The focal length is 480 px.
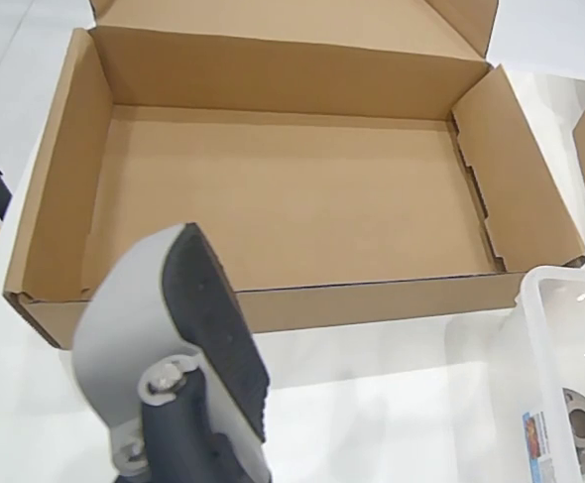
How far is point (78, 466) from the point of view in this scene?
28.3 centimetres

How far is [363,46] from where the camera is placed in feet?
1.255

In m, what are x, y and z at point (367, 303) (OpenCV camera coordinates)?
(0.046, 0.039, 0.295)

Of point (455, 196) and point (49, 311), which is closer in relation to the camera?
point (49, 311)

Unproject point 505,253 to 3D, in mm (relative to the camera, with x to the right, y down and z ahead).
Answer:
(160, 9, 339)

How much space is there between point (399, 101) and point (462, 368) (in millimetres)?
243

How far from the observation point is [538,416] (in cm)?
21.0

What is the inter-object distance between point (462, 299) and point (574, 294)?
0.075 meters

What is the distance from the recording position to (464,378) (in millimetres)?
304

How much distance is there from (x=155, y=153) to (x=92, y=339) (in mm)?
319

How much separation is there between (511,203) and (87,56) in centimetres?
31.8

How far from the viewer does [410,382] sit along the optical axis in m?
0.303

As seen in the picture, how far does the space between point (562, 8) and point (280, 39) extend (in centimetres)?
175.2

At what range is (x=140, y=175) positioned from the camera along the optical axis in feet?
1.255

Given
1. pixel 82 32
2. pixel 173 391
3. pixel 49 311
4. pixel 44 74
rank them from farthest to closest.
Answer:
pixel 44 74 > pixel 82 32 > pixel 49 311 > pixel 173 391

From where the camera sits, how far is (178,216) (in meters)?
0.365

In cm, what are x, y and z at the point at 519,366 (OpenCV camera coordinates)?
(12.5, 7.1, 24.6)

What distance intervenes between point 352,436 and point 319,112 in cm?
27.2

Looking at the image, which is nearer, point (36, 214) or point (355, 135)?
point (36, 214)

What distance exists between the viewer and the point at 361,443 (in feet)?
0.931

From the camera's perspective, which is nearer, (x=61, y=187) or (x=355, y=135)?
(x=61, y=187)

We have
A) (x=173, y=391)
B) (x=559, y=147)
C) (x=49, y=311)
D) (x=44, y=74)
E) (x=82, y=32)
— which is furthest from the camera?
(x=44, y=74)

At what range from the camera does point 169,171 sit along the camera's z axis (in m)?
0.386
